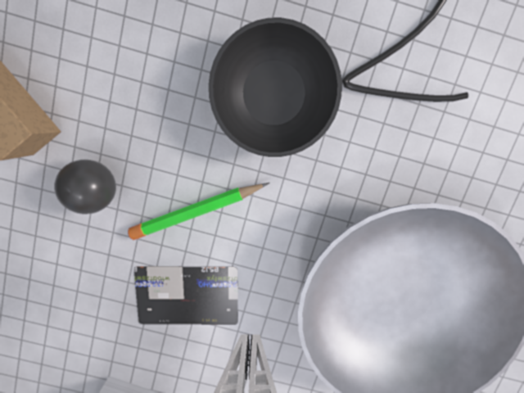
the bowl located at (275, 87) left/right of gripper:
right
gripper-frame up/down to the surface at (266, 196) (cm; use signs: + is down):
-4.6
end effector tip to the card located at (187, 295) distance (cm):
13.7
